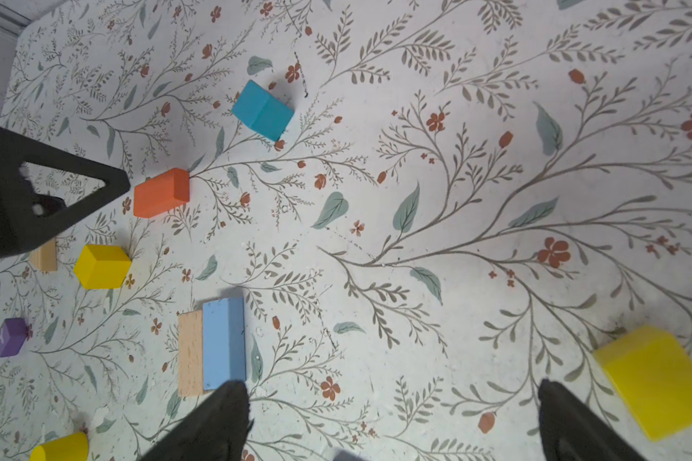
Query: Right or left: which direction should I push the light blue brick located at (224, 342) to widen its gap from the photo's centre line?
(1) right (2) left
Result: (2) left
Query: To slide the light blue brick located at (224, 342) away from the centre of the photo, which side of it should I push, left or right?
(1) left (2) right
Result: (2) right
